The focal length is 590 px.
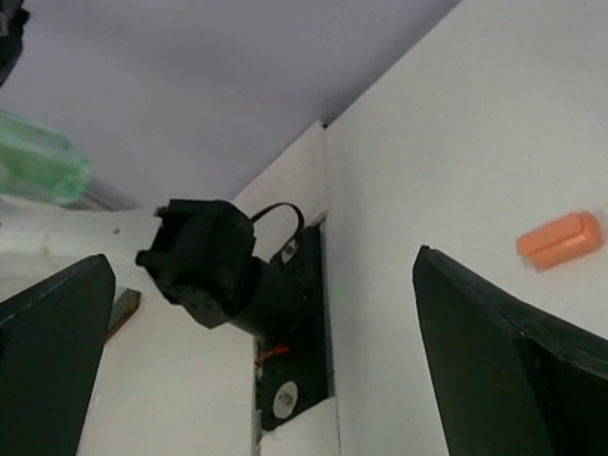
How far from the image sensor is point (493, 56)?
500 mm

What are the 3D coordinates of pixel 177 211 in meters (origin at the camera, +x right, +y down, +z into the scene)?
(-0.102, -0.013, 0.468)

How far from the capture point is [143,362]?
78.3cm

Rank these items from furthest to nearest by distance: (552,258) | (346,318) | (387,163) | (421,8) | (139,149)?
1. (139,149)
2. (421,8)
3. (387,163)
4. (346,318)
5. (552,258)

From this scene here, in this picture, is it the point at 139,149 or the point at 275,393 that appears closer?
the point at 275,393

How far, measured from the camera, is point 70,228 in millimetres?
479

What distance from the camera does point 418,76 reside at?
589mm

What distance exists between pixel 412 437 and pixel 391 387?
4.1 cm

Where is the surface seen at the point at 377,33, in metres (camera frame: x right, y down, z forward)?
(0.082, -0.220, 0.648)

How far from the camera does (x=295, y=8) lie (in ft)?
2.060

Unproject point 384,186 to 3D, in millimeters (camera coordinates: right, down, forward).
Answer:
(73, -38, 535)

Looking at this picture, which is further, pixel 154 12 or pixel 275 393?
pixel 154 12

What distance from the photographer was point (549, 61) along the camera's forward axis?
1.438 feet

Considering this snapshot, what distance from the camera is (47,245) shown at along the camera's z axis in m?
0.476

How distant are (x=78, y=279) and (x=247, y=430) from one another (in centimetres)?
42.7

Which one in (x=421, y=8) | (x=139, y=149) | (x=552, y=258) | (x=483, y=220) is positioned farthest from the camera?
(x=139, y=149)

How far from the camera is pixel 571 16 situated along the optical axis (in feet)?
1.456

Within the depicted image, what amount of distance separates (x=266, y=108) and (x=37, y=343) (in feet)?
2.076

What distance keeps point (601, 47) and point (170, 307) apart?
60.9 cm

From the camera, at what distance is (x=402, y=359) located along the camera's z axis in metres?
0.406

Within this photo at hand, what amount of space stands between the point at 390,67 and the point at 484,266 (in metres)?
0.360

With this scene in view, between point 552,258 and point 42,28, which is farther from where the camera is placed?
point 42,28

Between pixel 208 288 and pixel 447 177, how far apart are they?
20.6 cm
